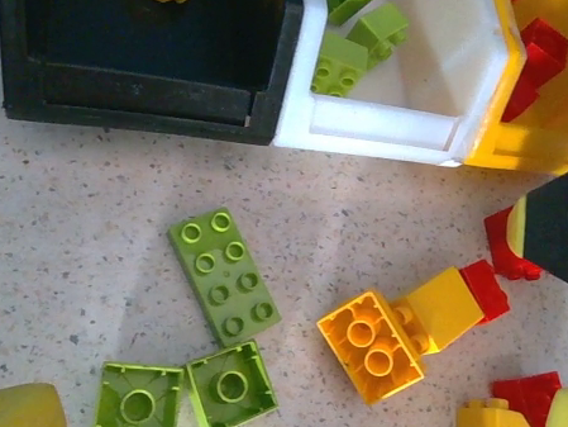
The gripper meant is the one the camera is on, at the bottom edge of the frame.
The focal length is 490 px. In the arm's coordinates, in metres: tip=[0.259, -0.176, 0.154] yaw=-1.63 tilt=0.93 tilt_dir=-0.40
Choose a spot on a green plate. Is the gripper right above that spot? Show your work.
Green plate: at (224, 274)
Spot straight below the gripper: (180, 421)
Error right in the image: about 0.017 m
Error up in the image: about 0.067 m
Image right, in the arm's axes = (cos(yaw), sin(yaw)) = (cos(-1.63), sin(-1.63)) = (-0.059, -0.998)
Image up, in the arm's axes = (-sin(yaw), cos(yaw)) = (0.998, -0.059)
Move = error right * image right + error up * image up = 0.017 * (-0.059, -0.998) + 0.067 * (0.998, -0.059) = (0.066, -0.021) m
Goal = tip + move = (0.259, -0.176) + (0.066, -0.021) = (0.325, -0.197) m
Length of the move = sqrt(0.066^2 + (-0.021)^2) = 0.069 m
Lined up (within 0.02 m)? 0.069 >= 0.02, so no
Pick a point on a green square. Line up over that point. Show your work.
Green square: at (229, 387)
Spot straight below the gripper: (180, 421)
Error right in the image: about 0.021 m
Error up in the image: about 0.015 m
Image right, in the arm's axes = (cos(yaw), sin(yaw)) = (cos(-1.63), sin(-1.63)) = (-0.059, -0.998)
Image up, in the arm's axes = (-sin(yaw), cos(yaw)) = (0.998, -0.059)
Move = error right * image right + error up * image up = 0.021 * (-0.059, -0.998) + 0.015 * (0.998, -0.059) = (0.014, -0.022) m
Goal = tip + move = (0.259, -0.176) + (0.014, -0.022) = (0.273, -0.198) m
Length of the move = sqrt(0.014^2 + (-0.022)^2) = 0.026 m
Lined up before moving (within 0.02 m)? 0.026 >= 0.02, so no
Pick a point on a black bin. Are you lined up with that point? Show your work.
Black bin: at (146, 99)
Spot straight below the gripper: (180, 421)
Error right in the image: about -0.032 m
Error up in the image: about 0.135 m
Image right, in the arm's axes = (cos(yaw), sin(yaw)) = (cos(-1.63), sin(-1.63)) = (-0.059, -0.998)
Image up, in the arm's axes = (-sin(yaw), cos(yaw)) = (0.998, -0.059)
Move = error right * image right + error up * image up = -0.032 * (-0.059, -0.998) + 0.135 * (0.998, -0.059) = (0.137, 0.024) m
Goal = tip + move = (0.259, -0.176) + (0.137, 0.024) = (0.396, -0.152) m
Length of the move = sqrt(0.137^2 + 0.024^2) = 0.139 m
Lined up (within 0.02 m)? 0.139 >= 0.02, so no
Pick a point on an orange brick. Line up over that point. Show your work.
Orange brick: at (372, 346)
Spot straight below the gripper: (180, 421)
Error right in the image: about 0.090 m
Error up in the image: about 0.036 m
Image right, in the arm's axes = (cos(yaw), sin(yaw)) = (cos(-1.63), sin(-1.63)) = (-0.059, -0.998)
Image up, in the arm's axes = (-sin(yaw), cos(yaw)) = (0.998, -0.059)
Move = error right * image right + error up * image up = 0.090 * (-0.059, -0.998) + 0.036 * (0.998, -0.059) = (0.031, -0.092) m
Goal = tip + move = (0.259, -0.176) + (0.031, -0.092) = (0.290, -0.268) m
Length of the move = sqrt(0.031^2 + (-0.092)^2) = 0.097 m
Lined up before moving (within 0.02 m)? 0.097 >= 0.02, so no
